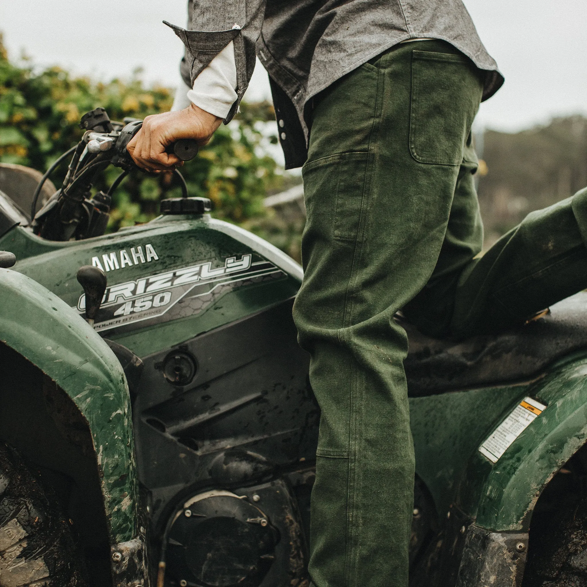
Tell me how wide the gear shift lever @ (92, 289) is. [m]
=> 0.03m
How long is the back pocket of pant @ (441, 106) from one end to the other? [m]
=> 0.16m
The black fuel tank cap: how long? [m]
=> 0.08m
